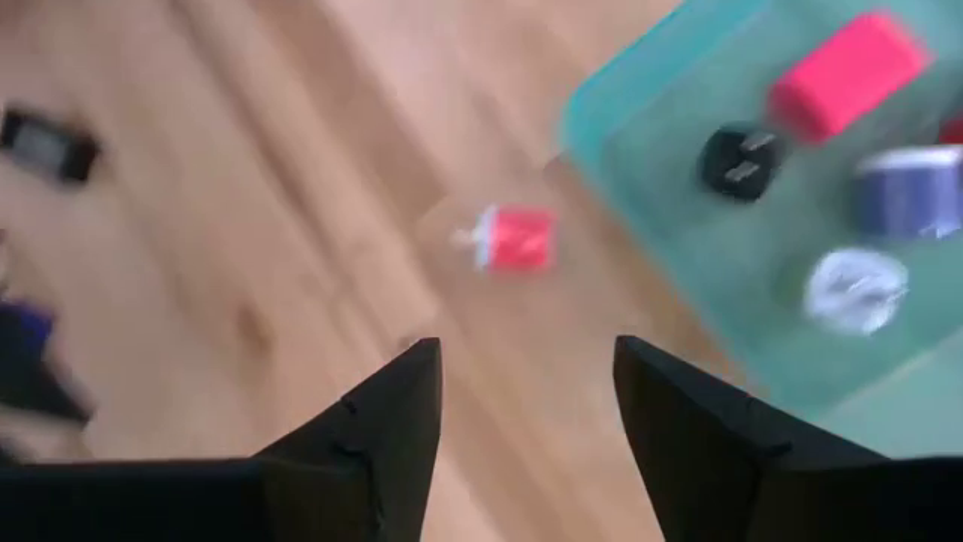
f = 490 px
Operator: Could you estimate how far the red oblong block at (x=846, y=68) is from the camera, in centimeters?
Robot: About 18.5 centimeters.
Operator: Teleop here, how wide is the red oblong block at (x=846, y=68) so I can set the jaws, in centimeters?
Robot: About 3.2 centimeters.
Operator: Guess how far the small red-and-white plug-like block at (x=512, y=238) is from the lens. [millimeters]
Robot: About 224 millimeters.
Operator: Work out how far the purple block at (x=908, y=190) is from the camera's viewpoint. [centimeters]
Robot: About 18.8 centimeters.
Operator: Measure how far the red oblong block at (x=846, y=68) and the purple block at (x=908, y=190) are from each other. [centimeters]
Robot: About 5.3 centimeters.
